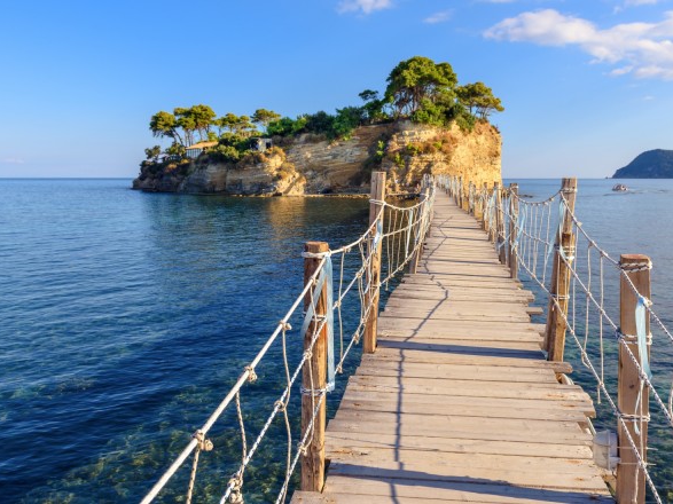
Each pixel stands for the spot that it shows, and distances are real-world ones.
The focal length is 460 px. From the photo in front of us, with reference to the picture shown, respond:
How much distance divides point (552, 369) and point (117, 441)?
6.91 metres

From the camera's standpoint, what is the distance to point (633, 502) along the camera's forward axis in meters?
3.16

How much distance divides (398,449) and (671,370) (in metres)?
9.06

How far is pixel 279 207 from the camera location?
47.1 metres

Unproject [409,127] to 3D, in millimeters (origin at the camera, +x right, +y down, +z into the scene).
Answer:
(9043, -15256, 55894)

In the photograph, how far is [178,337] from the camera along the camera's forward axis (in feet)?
41.1

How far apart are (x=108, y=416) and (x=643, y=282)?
881 cm

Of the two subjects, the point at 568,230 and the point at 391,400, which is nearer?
the point at 391,400

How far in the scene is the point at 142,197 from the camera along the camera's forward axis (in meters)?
69.2

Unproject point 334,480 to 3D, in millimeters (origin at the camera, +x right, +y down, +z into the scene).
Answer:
(-13, 1787, 3610)

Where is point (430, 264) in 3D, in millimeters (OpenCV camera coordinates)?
(2333, 290, 11248)

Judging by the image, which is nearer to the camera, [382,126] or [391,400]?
[391,400]

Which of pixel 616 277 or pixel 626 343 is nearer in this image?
pixel 626 343

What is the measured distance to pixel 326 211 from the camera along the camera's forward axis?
4322 cm

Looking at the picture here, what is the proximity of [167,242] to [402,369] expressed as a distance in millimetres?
25016

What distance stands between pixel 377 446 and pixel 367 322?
2.11 metres

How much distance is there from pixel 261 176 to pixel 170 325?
5190 centimetres

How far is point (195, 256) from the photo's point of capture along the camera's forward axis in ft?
78.4

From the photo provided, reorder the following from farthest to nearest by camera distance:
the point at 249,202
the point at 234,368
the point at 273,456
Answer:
the point at 249,202 → the point at 234,368 → the point at 273,456

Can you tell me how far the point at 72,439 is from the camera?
8.00 metres

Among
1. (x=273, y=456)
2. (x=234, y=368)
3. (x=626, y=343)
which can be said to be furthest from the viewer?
(x=234, y=368)

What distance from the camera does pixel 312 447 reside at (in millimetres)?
3520

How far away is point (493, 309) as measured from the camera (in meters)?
7.72
